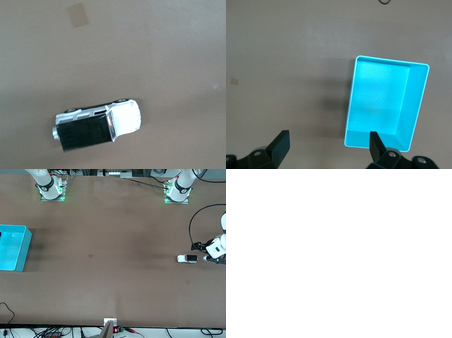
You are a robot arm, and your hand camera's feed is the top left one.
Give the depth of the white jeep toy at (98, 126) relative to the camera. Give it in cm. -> 28.6 centimeters
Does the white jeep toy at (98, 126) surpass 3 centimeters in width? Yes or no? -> Yes
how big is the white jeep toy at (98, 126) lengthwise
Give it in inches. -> 5.2 inches
